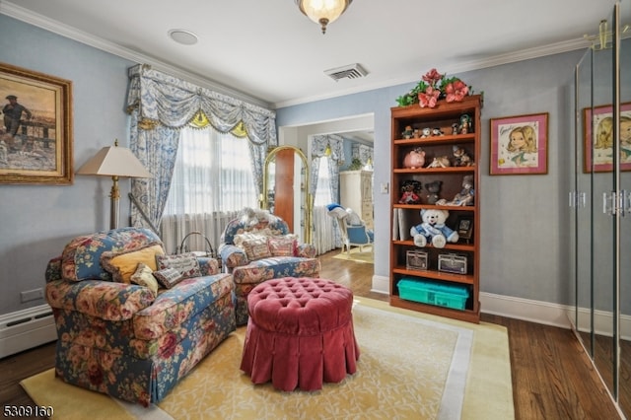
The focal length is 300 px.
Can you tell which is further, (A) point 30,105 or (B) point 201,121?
(B) point 201,121

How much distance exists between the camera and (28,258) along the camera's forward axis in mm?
2322

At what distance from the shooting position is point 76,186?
257 cm

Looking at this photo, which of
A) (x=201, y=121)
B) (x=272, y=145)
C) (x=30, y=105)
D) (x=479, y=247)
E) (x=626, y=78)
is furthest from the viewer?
(x=272, y=145)

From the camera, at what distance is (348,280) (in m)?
4.18

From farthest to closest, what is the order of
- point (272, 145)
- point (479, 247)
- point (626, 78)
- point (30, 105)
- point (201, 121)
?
point (272, 145), point (201, 121), point (479, 247), point (30, 105), point (626, 78)

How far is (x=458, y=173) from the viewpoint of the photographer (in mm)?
3145

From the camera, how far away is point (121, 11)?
2.24 metres

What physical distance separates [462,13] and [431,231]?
186cm

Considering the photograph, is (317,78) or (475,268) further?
(317,78)

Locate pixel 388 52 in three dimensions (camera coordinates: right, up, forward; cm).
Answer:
(70, 151, 290)

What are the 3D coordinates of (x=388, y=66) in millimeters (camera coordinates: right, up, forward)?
(782, 1527, 3221)

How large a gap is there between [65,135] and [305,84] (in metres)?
2.50

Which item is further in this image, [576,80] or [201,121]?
[201,121]

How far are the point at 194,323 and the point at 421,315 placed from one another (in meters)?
2.08

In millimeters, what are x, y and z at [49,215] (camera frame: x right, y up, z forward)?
(-2121, -43, 2416)

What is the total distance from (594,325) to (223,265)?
304cm

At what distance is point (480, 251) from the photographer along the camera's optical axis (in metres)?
3.10

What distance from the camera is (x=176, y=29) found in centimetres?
248

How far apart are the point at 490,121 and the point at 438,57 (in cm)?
82

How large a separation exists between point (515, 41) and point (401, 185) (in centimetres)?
162

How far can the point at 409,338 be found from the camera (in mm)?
2479

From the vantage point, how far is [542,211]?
112 inches
